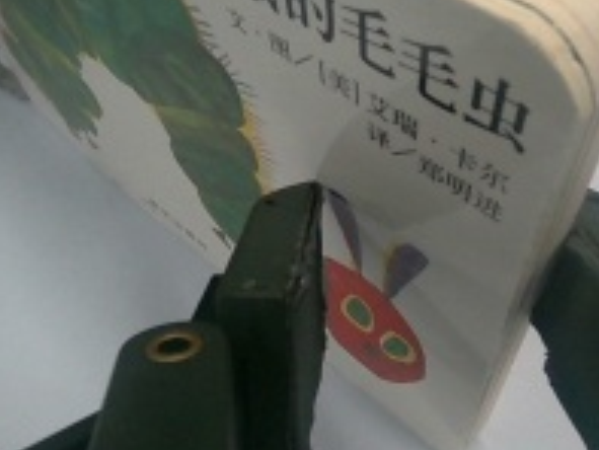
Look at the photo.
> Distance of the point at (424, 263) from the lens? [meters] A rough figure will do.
0.09m
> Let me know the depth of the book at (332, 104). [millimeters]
84mm
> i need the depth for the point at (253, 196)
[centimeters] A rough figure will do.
13cm
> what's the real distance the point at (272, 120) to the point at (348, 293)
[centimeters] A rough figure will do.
4cm
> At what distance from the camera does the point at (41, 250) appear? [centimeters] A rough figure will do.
21cm
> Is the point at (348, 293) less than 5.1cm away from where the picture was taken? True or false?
false
